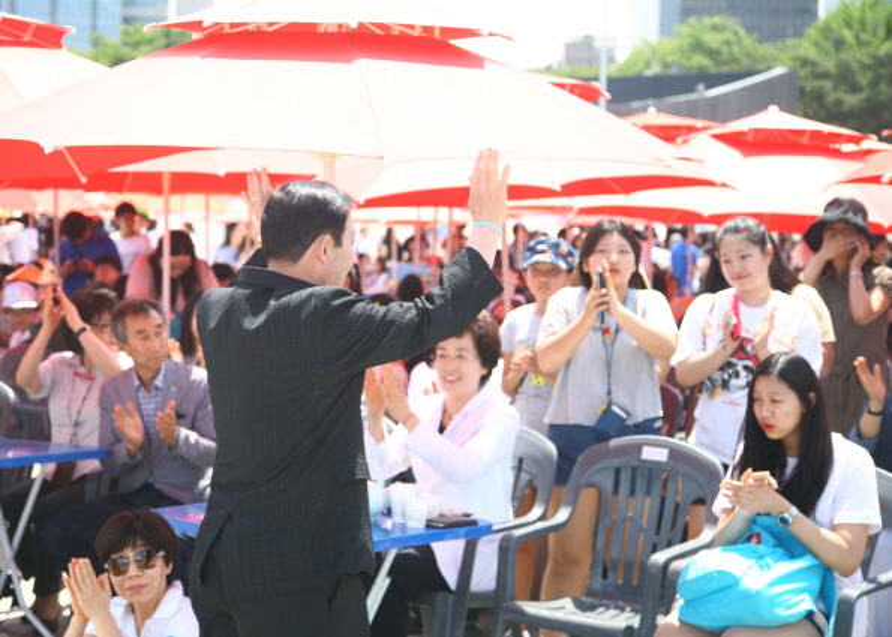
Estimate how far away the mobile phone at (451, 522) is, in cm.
414.1
